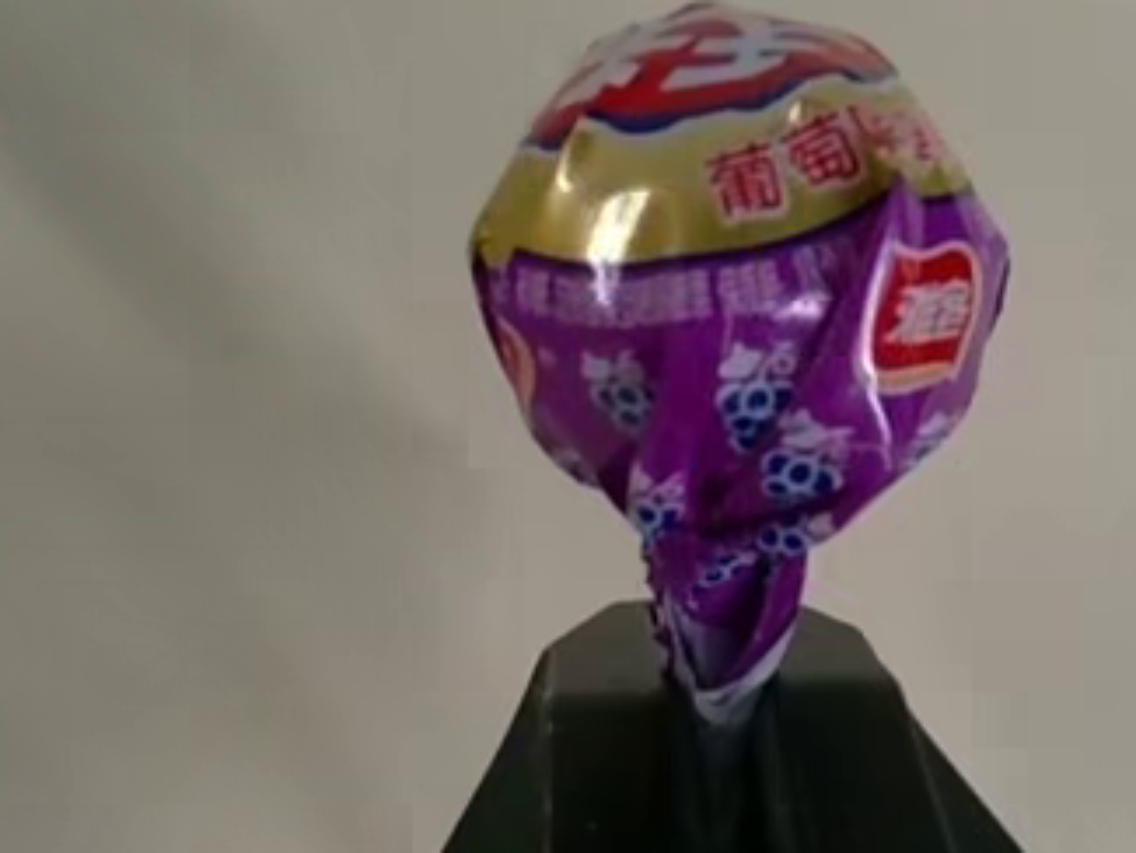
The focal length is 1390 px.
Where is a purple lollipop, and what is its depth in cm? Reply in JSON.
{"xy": [739, 319], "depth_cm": 7.0}
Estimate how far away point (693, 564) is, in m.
0.075
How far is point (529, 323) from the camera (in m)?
0.074
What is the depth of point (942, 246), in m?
0.073
